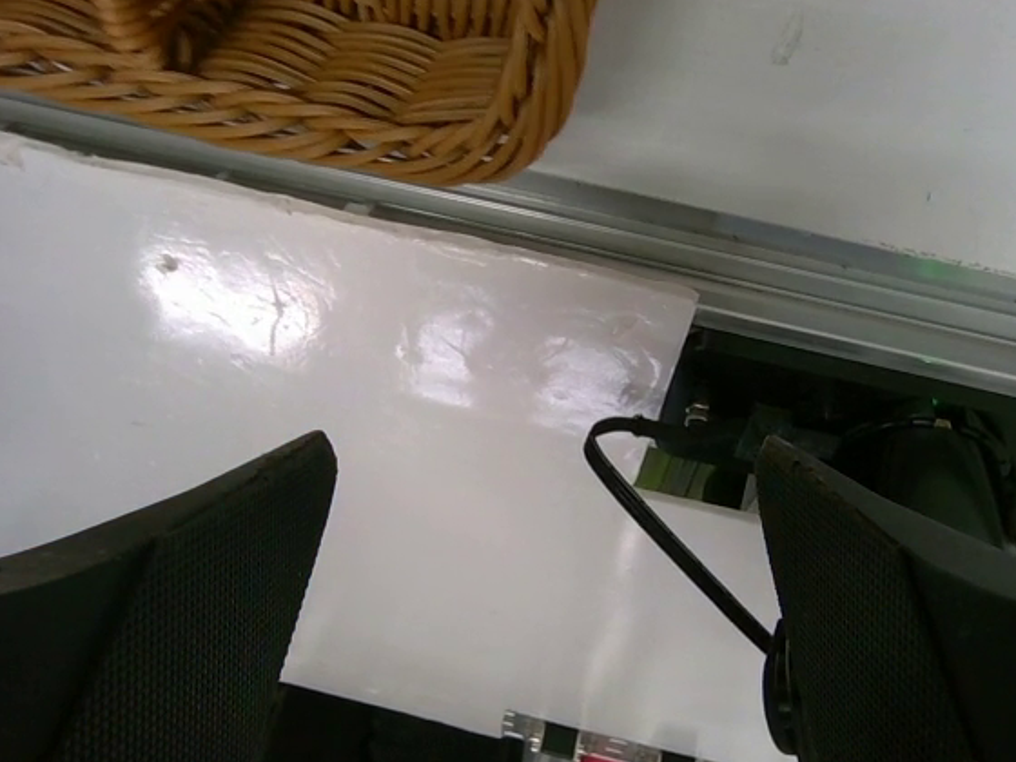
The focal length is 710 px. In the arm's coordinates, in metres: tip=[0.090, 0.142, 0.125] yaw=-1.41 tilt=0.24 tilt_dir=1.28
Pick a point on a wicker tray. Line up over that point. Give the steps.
Wicker tray: at (414, 53)
Where the gripper would land: (633, 173)
Gap right in the picture ≈ -0.060 m
Gap up in the picture ≈ 0.042 m
Picture right, in the arm's axes = (cos(yaw), sin(yaw)) = (cos(-1.41), sin(-1.41)) = (0.160, -0.987)
Picture up, in the arm's axes = (-sin(yaw), cos(yaw)) = (0.987, 0.160)
Move = gap right × picture right + gap up × picture up = -0.060 × (0.160, -0.987) + 0.042 × (0.987, 0.160) = (0.032, 0.066) m
Goal = tip + move = (0.090, 0.142) + (0.032, 0.066) = (0.122, 0.208) m
Distance to move = √(0.032² + 0.066²) = 0.073 m
Already lined up (within 0.02 m)? 0.073 ≥ 0.02, so no
